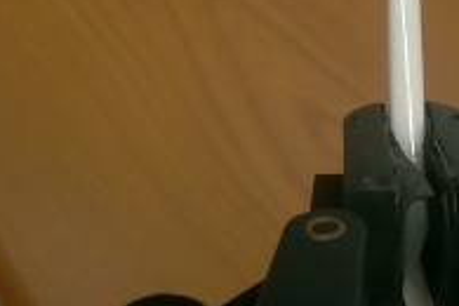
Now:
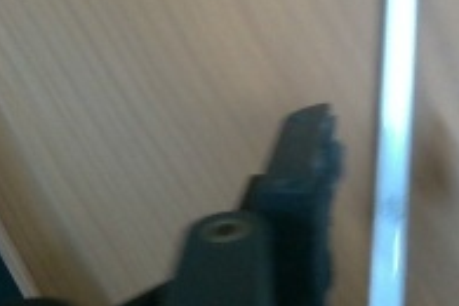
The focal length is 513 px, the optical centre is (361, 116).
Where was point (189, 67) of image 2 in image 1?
[92, 173]
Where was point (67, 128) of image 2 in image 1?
[22, 218]
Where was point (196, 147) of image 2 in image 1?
[97, 216]
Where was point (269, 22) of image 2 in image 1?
[135, 142]
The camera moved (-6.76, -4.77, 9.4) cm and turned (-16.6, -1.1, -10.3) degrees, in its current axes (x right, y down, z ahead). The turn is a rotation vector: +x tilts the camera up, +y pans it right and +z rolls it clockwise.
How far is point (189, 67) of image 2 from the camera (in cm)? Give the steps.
In image 1: (92, 173)
Lens distortion: small
With the camera's turn undone = (92, 173) rotated by (16.6, 1.1, 10.3) degrees = (106, -25)
Shift in y = -25 - 67 = -92 px
Pixels from centre = -25 - 116 = -141 px
Depth = (focal length * move down - pixels from centre * move ahead) / shift = (513 * (-4.77) - (-141) * 9.4) / (-92) = (-2447.01 - (-1325.4)) / (-92) = -1121.61 / (-92) = 12.2 cm
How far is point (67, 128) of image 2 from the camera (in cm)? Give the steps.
In image 1: (22, 218)
Lens distortion: small
With the camera's turn undone = (22, 218) rotated by (16.6, 1.1, 10.3) degrees = (36, 8)
Shift in y = 8 - 128 = -120 px
Pixels from centre = 8 - 116 = -108 px
Depth = (focal length * move down - pixels from centre * move ahead) / shift = (513 * (-4.77) - (-108) * 9.4) / (-120) = (-2447.01 - (-1015.2)) / (-120) = -1431.81 / (-120) = 11.9 cm
